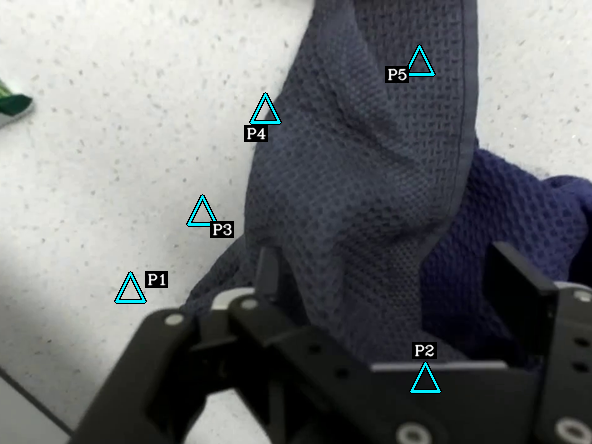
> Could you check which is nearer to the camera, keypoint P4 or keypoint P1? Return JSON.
{"estimate": "keypoint P4"}
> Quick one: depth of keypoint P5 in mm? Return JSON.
{"estimate_mm": 202}
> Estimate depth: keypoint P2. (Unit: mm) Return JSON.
{"estimate_mm": 91}
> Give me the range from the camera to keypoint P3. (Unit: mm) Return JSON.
{"estimate_mm": 264}
